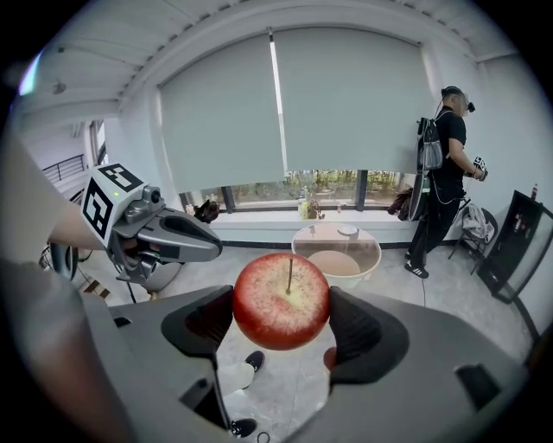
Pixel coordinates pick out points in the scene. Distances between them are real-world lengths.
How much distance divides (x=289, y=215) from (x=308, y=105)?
124.5cm

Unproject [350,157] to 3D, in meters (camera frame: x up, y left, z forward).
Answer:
(0.689, -0.769, 1.202)

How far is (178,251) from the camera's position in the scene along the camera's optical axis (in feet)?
0.462

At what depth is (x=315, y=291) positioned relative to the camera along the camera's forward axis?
0.083 meters

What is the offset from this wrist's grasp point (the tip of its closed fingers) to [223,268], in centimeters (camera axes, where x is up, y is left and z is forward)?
(-51.8, 66.0, 136.5)

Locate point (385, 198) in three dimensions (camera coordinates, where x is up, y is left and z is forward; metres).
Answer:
(0.315, -1.464, 1.465)

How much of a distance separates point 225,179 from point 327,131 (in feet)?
4.403

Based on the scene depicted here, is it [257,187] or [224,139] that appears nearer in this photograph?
[224,139]

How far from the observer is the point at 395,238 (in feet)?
4.198

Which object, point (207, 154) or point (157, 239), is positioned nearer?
point (157, 239)

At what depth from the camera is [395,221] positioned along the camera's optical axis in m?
1.200

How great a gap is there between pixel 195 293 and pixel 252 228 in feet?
5.111

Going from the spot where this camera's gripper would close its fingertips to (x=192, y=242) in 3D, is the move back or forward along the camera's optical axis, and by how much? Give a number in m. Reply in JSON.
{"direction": "forward", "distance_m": 0.045}

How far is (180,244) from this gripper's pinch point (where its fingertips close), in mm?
124

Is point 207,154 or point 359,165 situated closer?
point 359,165

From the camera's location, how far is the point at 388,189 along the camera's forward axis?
140.5 cm

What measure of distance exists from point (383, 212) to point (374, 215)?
177 millimetres

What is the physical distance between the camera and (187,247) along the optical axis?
146 millimetres

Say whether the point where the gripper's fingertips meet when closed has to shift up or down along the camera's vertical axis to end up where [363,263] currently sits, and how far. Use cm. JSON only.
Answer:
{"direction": "down", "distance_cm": 29.5}

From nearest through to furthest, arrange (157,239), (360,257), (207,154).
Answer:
1. (157,239)
2. (360,257)
3. (207,154)

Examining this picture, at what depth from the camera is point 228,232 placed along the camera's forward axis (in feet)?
5.649

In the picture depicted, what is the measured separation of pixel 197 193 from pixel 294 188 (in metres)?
1.743

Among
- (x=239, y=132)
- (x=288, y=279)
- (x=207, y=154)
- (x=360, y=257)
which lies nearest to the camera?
(x=288, y=279)

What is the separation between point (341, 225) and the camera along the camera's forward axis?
1108 millimetres

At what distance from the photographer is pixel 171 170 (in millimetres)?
1726

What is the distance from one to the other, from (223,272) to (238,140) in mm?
1559

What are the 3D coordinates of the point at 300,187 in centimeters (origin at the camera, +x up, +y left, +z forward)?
(45.1, -29.1, 166.3)
